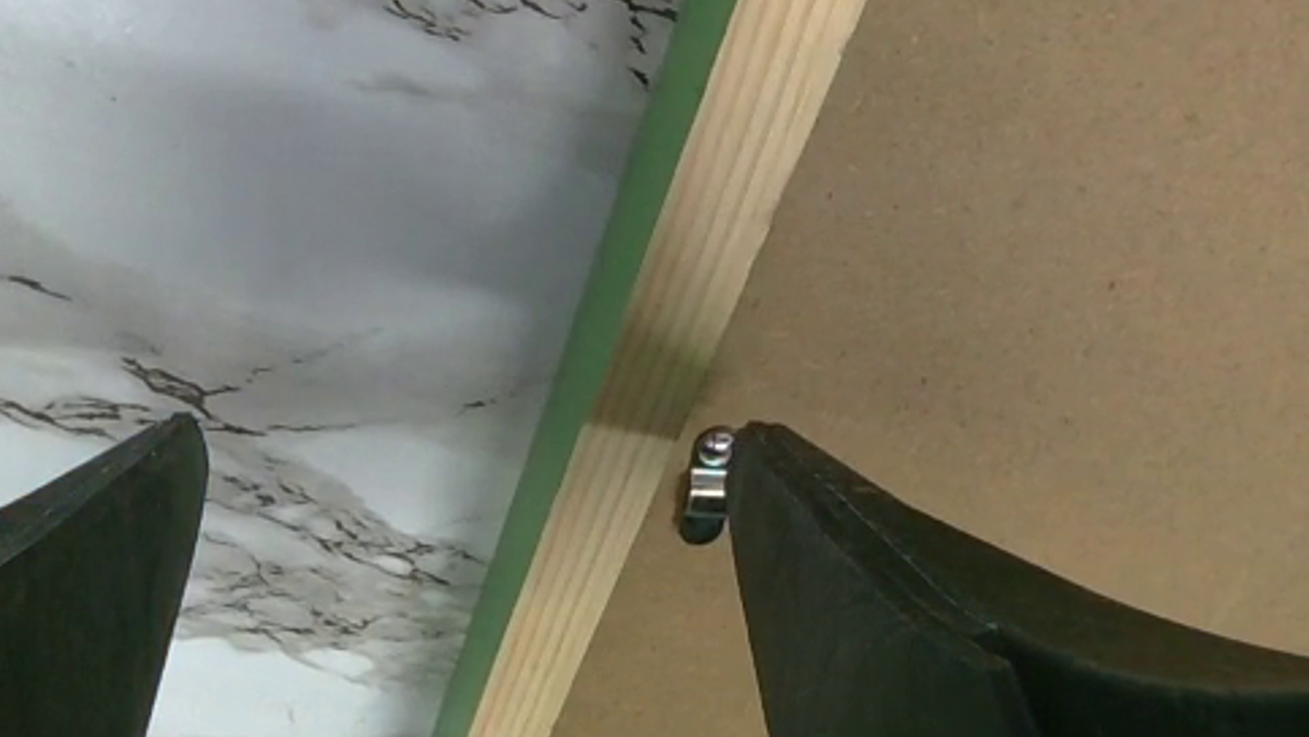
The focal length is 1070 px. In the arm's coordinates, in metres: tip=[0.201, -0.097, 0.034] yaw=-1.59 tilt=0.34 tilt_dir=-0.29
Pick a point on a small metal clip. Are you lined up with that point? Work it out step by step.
Small metal clip: at (705, 467)
Spot straight below the gripper: (462, 357)
Gap right in the picture ≈ 0.040 m
Gap up in the picture ≈ -0.021 m
Picture right, in the arm's axes = (cos(yaw), sin(yaw)) = (cos(-1.59), sin(-1.59)) = (-0.019, -1.000)
Picture up, in the arm's axes = (-sin(yaw), cos(yaw)) = (1.000, -0.019)
Move = gap right · picture right + gap up · picture up = 0.040 · (-0.019, -1.000) + (-0.021) · (1.000, -0.019) = (-0.022, -0.040) m
Target = tip + move = (0.201, -0.097) + (-0.022, -0.040) = (0.179, -0.137) m
Distance to move = √((-0.022)² + (-0.040)²) = 0.046 m
Lined up (within 0.02 m)? 0.046 ≥ 0.02, so no
